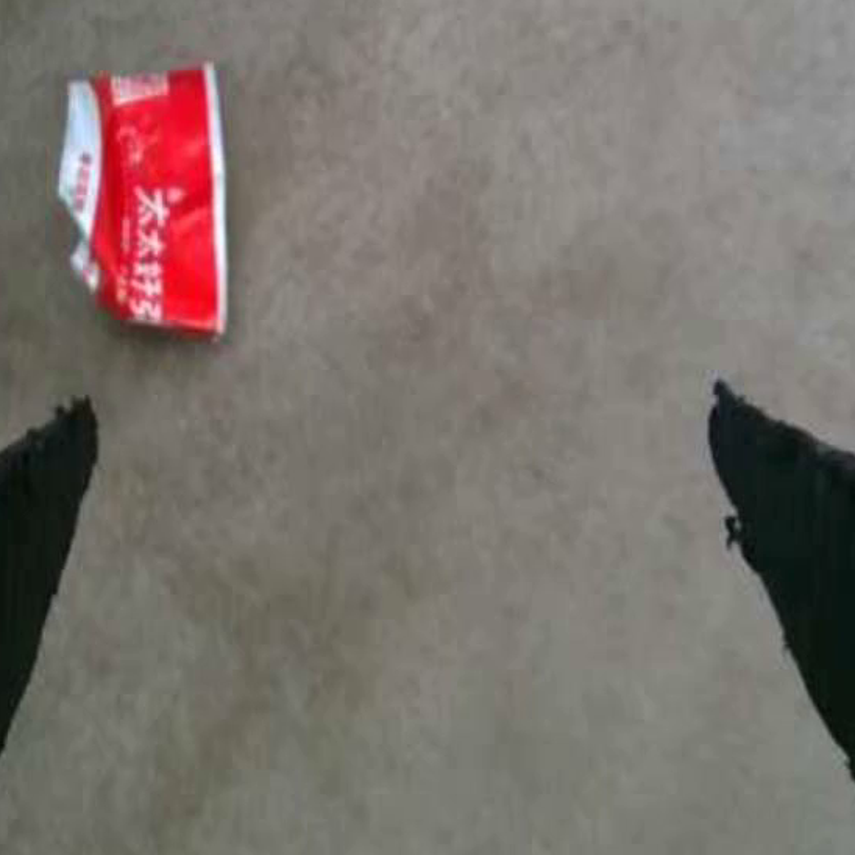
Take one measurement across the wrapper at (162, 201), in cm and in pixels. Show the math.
Physical span ≈ 9.9 cm
Opposite edges: (63, 203), (225, 200)
Span in pixels = √((225 − 63)² + (203 − 200)²) = 162 px
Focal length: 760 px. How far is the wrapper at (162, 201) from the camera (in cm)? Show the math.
Depth = focal length × physical span / span in pixels = 760 × 9.9 / 162 = 46.4 cm
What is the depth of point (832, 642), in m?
0.098
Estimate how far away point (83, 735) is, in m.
0.426
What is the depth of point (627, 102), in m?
0.443
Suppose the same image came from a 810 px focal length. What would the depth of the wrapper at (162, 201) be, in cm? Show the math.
Depth = focal length × physical span / span in pixels = 810 × 9.9 / 162 = 49.5 cm
